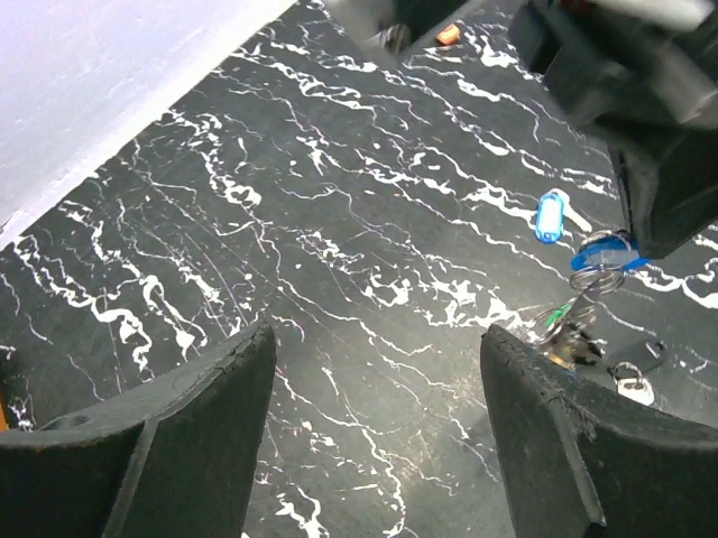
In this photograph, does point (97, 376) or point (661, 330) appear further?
point (97, 376)

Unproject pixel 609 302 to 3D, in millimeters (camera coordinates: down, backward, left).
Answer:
(27, -386, -206)

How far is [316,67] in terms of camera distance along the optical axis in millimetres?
580

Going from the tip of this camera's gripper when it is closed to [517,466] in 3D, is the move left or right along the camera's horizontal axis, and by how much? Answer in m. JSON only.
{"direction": "right", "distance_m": 0.031}

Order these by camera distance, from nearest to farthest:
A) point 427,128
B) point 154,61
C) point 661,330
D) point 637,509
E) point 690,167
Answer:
point 637,509, point 690,167, point 661,330, point 427,128, point 154,61

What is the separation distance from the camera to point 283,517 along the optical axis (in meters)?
0.359

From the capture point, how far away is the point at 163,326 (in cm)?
45.5

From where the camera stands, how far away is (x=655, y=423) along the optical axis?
0.071 metres

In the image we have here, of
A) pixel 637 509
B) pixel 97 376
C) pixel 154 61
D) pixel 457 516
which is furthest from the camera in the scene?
pixel 154 61

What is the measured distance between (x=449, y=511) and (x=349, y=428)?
3.75 inches

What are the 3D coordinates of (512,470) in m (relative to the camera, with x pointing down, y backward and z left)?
(0.047, -0.112, -0.036)

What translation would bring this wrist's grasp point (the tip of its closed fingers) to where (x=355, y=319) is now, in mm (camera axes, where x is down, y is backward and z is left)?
(25, -272, 8)

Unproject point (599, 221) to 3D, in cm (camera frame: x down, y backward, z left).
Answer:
(-4.3, -42.0, -21.5)

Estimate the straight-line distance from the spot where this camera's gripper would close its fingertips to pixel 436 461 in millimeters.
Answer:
247

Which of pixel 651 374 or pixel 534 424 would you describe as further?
pixel 651 374

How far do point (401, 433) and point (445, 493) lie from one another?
0.176 ft

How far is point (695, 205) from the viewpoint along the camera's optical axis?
0.543 feet

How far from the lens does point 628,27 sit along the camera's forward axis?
100mm

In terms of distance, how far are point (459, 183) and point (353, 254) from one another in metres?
0.124

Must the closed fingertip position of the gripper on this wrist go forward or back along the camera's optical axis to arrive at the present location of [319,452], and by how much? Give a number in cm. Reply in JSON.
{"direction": "forward", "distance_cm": 22.7}

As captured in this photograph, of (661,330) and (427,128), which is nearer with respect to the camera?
(661,330)

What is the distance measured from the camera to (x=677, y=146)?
13.3 cm

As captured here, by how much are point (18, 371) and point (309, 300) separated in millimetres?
281

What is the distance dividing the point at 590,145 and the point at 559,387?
437mm

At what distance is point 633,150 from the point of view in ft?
0.402

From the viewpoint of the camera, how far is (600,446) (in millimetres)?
66

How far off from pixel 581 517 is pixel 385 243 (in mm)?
385
